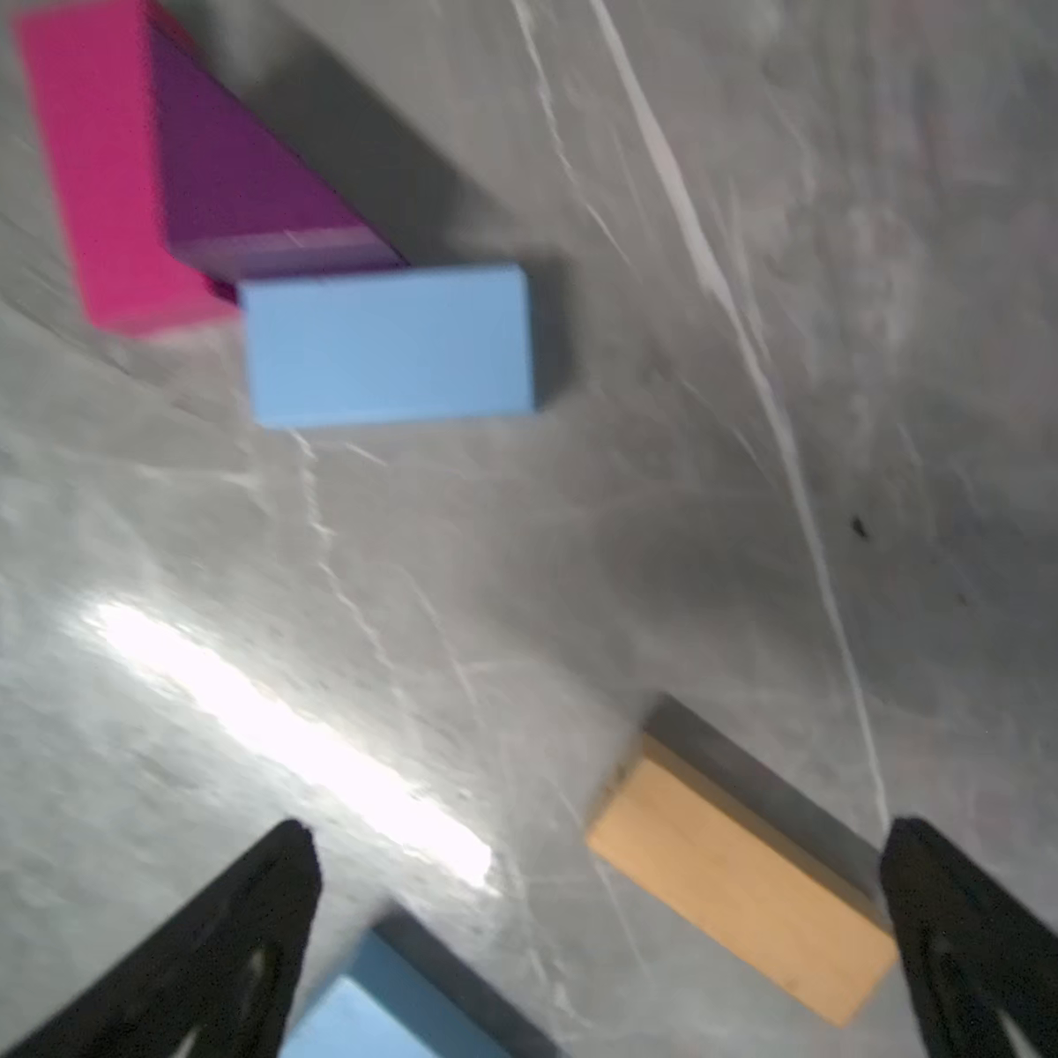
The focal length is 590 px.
1. Along its longest axis, how long is the blue block @ (384, 346)?
[A] 274 mm
[B] 101 mm
[C] 167 mm
[D] 62 mm
D
